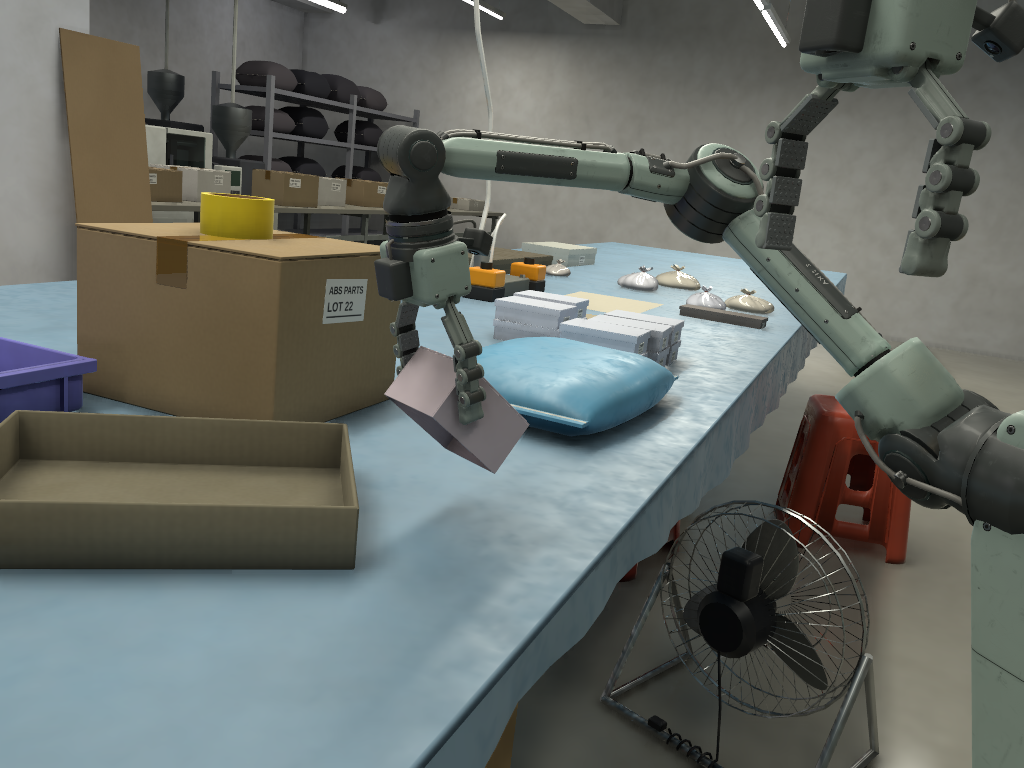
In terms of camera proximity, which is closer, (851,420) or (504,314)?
(504,314)

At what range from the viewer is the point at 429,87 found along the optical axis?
9880 mm

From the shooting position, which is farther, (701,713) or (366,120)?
(366,120)

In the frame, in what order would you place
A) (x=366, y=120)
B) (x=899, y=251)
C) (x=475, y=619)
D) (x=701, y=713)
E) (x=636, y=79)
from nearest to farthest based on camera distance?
(x=475, y=619) → (x=701, y=713) → (x=899, y=251) → (x=636, y=79) → (x=366, y=120)

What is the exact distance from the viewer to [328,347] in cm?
118.4

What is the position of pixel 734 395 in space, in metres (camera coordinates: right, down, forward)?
(0.428, 0.022, 1.682)

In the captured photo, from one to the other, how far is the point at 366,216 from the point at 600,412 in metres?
6.07

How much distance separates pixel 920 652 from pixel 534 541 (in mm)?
1882

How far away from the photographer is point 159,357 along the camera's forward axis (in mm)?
1158

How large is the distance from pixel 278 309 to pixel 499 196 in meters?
8.93

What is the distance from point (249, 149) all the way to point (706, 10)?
516.3 cm

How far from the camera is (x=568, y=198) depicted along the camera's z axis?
9459 mm

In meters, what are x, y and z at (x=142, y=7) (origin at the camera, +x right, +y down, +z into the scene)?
(-3.471, -3.536, 8.220)

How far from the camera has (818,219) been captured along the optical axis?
8507mm

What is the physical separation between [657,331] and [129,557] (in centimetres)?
123.5

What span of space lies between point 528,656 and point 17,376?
28.60 inches

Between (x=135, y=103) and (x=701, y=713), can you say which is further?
(x=135, y=103)

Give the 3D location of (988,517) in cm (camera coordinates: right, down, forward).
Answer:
(41.1, 11.5, 75.5)

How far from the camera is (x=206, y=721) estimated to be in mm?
558

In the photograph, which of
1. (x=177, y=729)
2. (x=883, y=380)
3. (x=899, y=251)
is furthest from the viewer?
(x=899, y=251)

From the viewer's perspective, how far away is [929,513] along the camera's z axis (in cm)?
348.0

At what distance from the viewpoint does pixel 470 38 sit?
31.468ft

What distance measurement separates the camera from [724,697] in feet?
6.63
